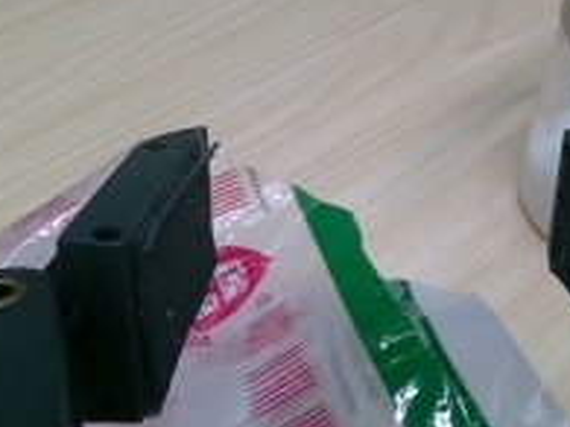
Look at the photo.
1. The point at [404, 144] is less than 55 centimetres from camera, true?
Yes
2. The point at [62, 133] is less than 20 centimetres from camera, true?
No
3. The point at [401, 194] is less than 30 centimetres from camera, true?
Yes
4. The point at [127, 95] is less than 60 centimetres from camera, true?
Yes
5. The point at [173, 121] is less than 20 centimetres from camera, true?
No
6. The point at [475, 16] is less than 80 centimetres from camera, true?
Yes
